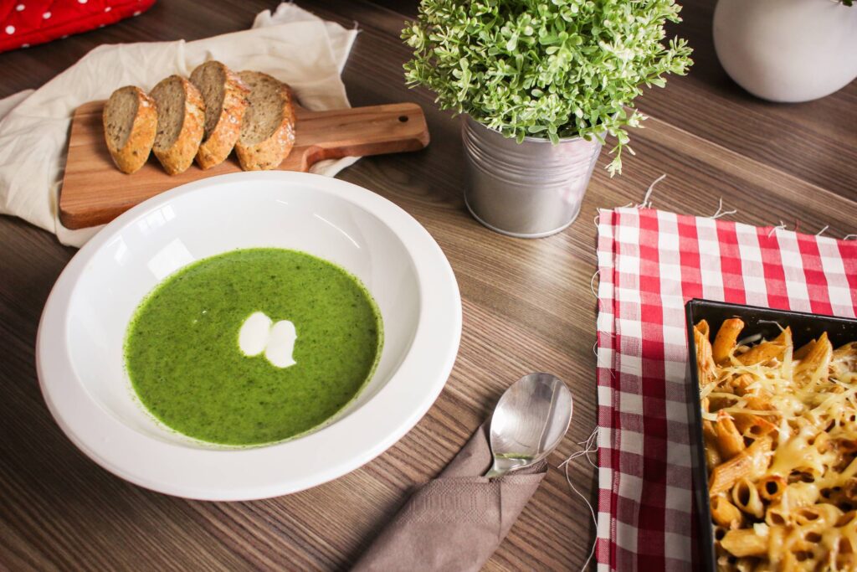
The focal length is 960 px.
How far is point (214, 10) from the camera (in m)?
1.019
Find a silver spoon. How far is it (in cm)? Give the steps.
Position in the image: (529, 422)
Edges: (495, 476), (556, 378)
Apparent size = √((556 - 495)² + (476 - 378)²) = 115 px
True size ≈ 7.5 cm
Depth = focal length · true size / apparent size = 960 · 7.5 / 115 = 62.6 cm
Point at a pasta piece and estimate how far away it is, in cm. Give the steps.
Position in the image: (704, 354)
Edges: (700, 322), (707, 384)
Apparent size = √((707 - 700)² + (384 - 322)²) = 62 px
True size ≈ 3.9 cm
Depth = focal length · true size / apparent size = 960 · 3.9 / 62 = 60.4 cm
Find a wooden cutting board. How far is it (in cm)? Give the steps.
Position in the image: (311, 145)
Edges: (64, 183), (424, 121)
Apparent size = √((424 - 64)² + (183 - 121)²) = 365 px
True size ≈ 30.6 cm
Depth = focal length · true size / apparent size = 960 · 30.6 / 365 = 80.5 cm
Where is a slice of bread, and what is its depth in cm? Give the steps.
Position in the image: (219, 110)
Edges: (218, 164), (219, 62)
Apparent size = √((219 - 218)² + (164 - 62)²) = 102 px
True size ≈ 8.4 cm
Depth = focal length · true size / apparent size = 960 · 8.4 / 102 = 79.1 cm
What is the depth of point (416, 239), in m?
0.641
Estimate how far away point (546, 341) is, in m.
0.681
